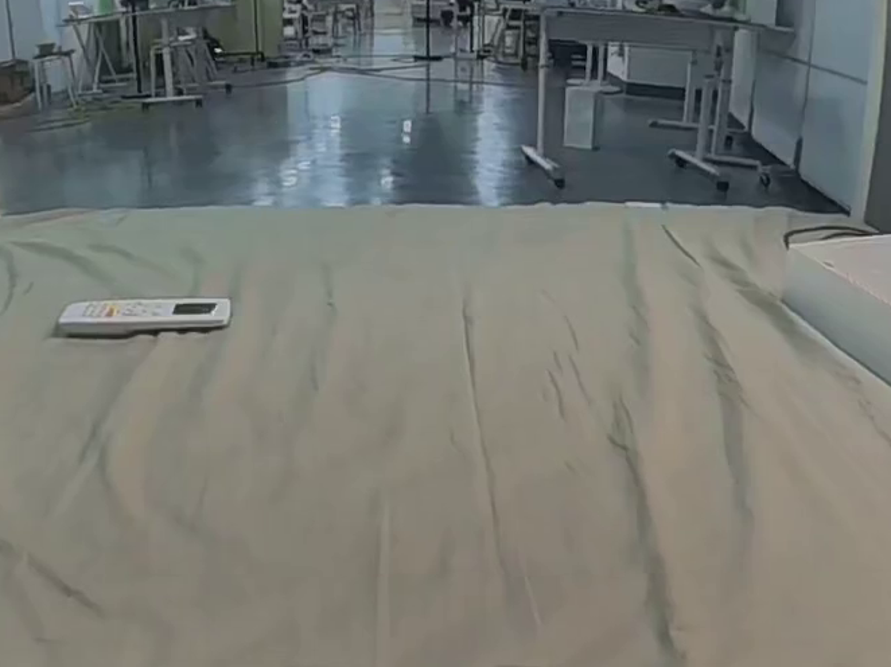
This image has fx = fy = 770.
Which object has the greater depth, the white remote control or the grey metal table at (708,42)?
the grey metal table
